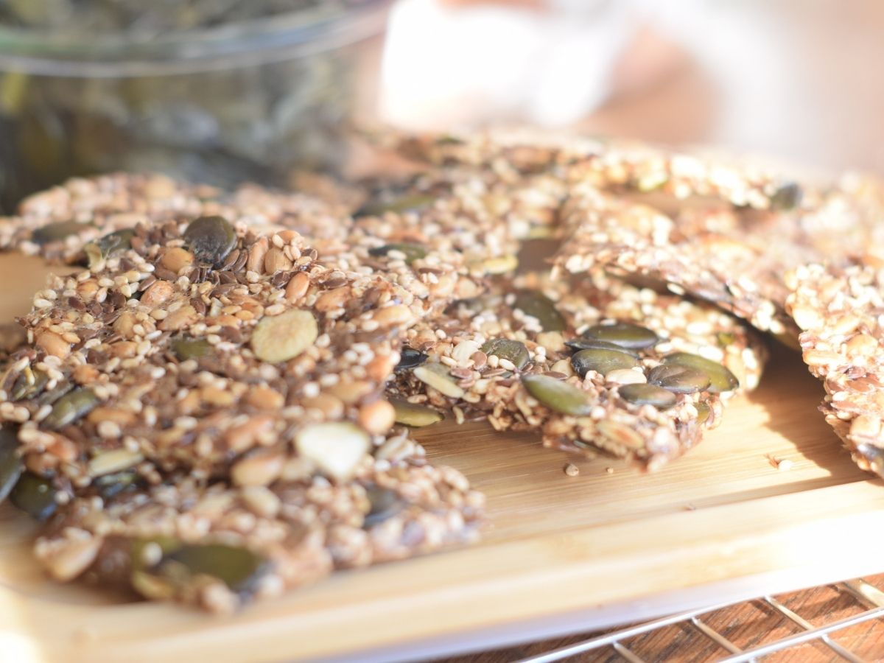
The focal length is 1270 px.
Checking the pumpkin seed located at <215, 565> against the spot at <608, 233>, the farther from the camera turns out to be the spot at <608, 233>.
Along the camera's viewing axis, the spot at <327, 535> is 5.7 inches out.
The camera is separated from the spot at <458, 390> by 6.7 inches.
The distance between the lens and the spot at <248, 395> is 6.2 inches.
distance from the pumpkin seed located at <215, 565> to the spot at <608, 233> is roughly 3.2 inches
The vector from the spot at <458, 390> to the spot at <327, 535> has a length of 1.3 inches.
